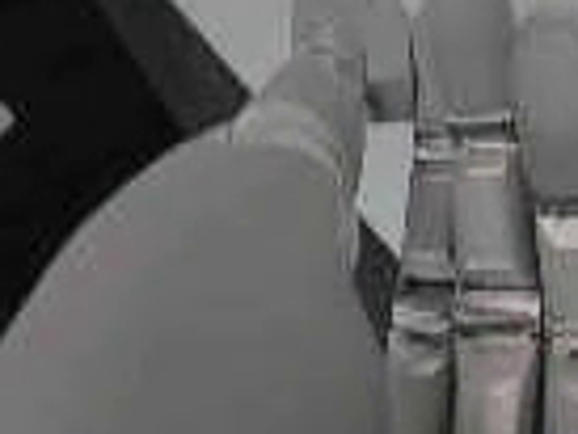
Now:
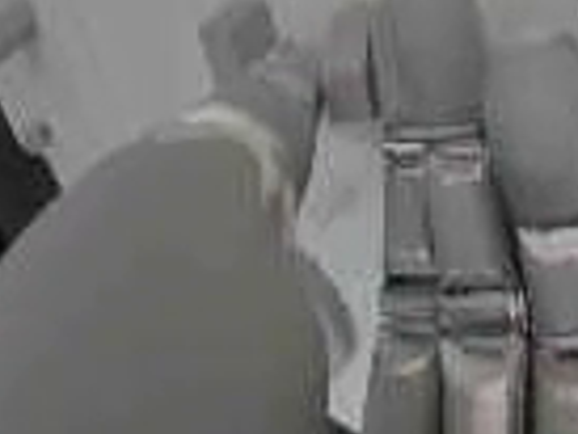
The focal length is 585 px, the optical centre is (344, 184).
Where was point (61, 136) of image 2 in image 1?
out of view
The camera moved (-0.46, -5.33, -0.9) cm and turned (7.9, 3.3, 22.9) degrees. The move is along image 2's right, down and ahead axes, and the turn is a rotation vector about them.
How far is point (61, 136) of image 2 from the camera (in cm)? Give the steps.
In image 1: out of view, so can't triangulate
Depth: about 29.9 cm
